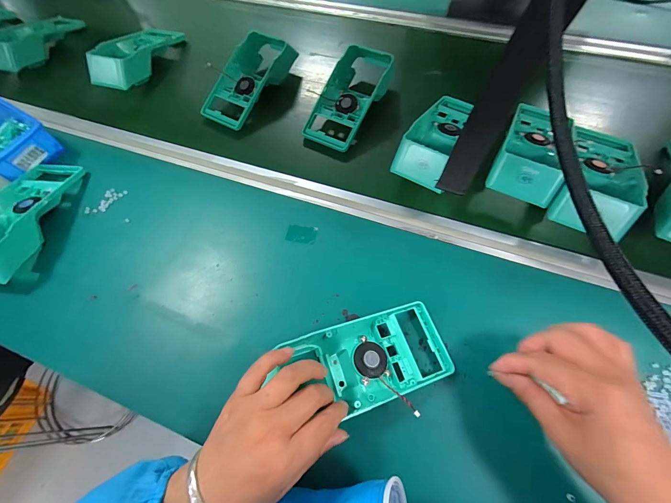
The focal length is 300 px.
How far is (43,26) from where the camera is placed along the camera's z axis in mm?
631

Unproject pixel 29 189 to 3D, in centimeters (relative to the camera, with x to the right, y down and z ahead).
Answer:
(-44.1, -9.0, 43.5)

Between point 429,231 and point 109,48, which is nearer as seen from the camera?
point 429,231

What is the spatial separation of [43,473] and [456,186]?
5.151 ft

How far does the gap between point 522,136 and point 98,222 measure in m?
0.607

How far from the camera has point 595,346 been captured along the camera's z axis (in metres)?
0.233

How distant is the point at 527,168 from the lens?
36.5 centimetres

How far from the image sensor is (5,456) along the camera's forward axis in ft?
3.046

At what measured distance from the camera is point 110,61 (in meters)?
0.502

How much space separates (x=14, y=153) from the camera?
17.48 inches

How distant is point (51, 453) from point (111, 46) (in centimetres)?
130.0

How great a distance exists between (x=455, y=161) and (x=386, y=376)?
0.213 meters

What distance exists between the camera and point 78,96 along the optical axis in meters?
0.707

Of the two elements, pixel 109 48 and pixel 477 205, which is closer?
pixel 477 205

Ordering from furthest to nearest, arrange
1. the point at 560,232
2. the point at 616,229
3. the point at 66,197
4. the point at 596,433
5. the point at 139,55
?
1. the point at 139,55
2. the point at 66,197
3. the point at 560,232
4. the point at 616,229
5. the point at 596,433

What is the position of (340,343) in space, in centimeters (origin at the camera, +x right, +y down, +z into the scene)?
(0.5, 9.6, 31.5)

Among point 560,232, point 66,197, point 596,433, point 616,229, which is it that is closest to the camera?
point 596,433

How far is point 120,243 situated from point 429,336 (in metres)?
0.406

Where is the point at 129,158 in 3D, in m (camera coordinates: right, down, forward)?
(-0.312, -0.142, 0.457)

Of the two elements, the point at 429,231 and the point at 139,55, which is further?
the point at 139,55

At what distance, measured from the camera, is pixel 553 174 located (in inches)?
14.11

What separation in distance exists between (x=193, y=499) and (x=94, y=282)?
304 millimetres

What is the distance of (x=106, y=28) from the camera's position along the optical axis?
2.814 ft
